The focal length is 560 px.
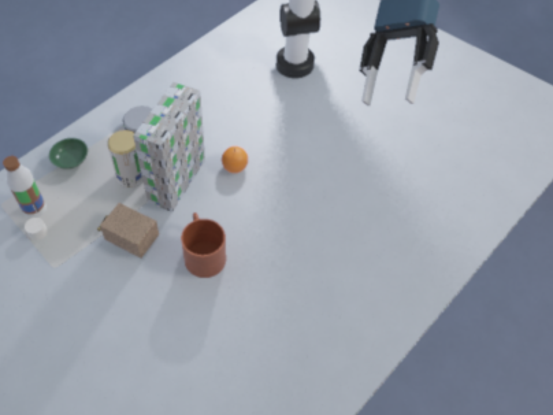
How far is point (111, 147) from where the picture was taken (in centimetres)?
113.3

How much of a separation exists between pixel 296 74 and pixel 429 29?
0.569 metres

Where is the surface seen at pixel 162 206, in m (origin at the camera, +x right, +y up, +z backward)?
(-0.247, 0.003, -1.193)

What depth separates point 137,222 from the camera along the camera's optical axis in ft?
3.649

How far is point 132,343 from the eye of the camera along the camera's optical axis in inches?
40.34

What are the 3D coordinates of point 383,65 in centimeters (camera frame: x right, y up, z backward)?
(27.2, 36.7, -149.8)

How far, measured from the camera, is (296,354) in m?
1.037

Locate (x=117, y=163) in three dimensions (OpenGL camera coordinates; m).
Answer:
(-0.337, 0.092, -1.158)

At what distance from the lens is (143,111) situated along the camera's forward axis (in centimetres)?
131.3

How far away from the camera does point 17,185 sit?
3.515 feet

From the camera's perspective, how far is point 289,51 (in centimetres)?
141.1

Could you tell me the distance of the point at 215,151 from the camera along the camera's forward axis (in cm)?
130.2

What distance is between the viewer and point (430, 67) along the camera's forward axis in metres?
0.902
